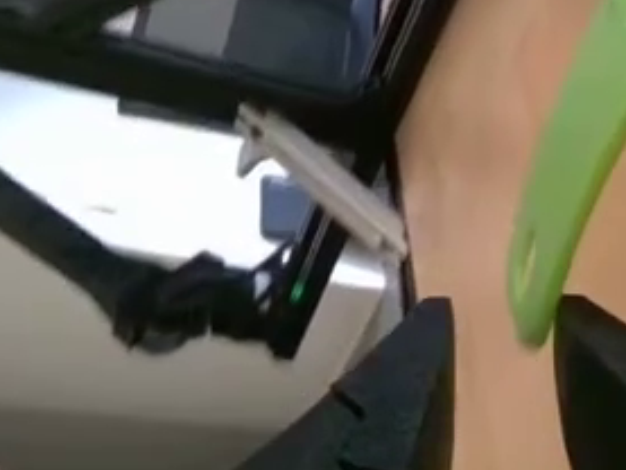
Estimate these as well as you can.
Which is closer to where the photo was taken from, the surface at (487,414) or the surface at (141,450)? the surface at (487,414)
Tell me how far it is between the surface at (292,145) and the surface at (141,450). around 338 cm
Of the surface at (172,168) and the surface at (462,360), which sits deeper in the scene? the surface at (172,168)
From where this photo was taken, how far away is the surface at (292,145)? around 50 cm
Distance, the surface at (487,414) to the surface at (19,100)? around 291 cm
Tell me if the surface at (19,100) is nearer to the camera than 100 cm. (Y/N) N
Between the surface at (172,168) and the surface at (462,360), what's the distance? around 277 cm
